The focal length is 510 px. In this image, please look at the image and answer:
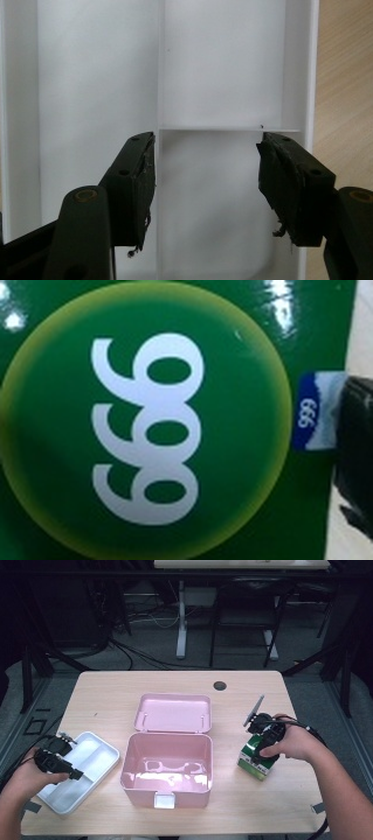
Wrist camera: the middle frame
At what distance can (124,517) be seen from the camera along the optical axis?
9.6cm

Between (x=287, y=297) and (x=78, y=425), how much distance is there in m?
0.04

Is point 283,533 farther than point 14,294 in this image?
Yes

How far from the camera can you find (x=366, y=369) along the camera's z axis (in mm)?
210

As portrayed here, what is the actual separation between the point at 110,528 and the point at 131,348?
3.4 centimetres

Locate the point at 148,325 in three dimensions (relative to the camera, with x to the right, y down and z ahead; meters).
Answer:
(-0.007, -0.016, 0.085)

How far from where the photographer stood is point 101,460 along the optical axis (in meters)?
0.09

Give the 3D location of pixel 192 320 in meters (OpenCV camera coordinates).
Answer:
(0.001, -0.017, 0.086)

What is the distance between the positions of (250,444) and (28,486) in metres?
0.04

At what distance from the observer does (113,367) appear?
8.6cm

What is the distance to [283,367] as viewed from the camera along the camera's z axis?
3.65 inches

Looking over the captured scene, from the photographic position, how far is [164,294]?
84 mm

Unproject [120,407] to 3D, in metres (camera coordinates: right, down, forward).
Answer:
(-0.012, -0.002, 0.089)

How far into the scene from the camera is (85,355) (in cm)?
8.5

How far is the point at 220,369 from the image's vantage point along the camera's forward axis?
0.09 metres

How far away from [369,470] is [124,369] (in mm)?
45

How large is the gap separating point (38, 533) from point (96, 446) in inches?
0.82

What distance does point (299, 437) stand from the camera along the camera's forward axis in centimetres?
9.8

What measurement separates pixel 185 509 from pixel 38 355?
0.04m
